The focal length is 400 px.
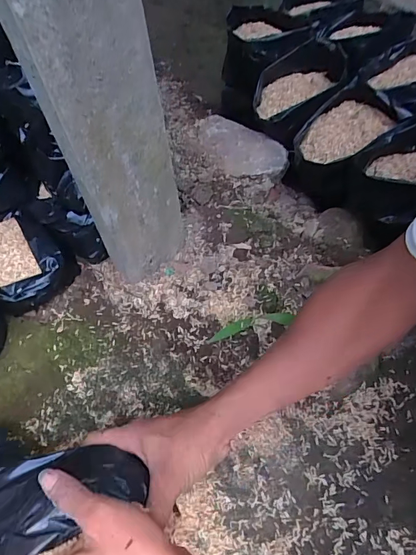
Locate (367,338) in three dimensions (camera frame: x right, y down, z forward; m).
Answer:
(0.156, 0.060, 0.389)

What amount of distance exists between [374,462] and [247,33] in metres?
0.778

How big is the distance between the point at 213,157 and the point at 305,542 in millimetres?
598

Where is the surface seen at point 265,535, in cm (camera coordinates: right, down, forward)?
(6.5, 29.6, 44.9)

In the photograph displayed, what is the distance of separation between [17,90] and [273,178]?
445 millimetres

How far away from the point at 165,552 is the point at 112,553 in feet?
0.116

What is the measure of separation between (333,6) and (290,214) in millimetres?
428

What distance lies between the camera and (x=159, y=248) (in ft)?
1.888

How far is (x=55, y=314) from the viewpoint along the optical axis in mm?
594

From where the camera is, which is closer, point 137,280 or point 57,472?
point 57,472

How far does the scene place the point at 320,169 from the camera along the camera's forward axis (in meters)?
0.610

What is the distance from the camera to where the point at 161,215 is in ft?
1.764

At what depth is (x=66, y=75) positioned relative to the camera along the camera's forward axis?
33.8 centimetres

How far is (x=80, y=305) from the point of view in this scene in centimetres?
59.0

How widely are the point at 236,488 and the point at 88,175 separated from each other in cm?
39.1

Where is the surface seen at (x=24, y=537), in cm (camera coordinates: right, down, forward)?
(-14.0, 19.9, 29.5)

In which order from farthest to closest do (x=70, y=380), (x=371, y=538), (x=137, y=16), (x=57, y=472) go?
(x=70, y=380) > (x=371, y=538) > (x=137, y=16) > (x=57, y=472)

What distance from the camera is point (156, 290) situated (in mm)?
584

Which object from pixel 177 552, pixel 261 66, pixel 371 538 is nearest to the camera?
pixel 177 552

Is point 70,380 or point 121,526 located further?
point 70,380

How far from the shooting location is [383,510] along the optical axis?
0.460m

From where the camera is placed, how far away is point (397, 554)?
1.438ft

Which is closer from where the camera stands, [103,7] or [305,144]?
[103,7]
